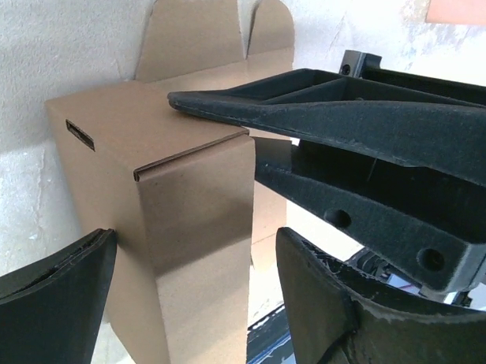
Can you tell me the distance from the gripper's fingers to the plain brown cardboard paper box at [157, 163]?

roughly 2 in

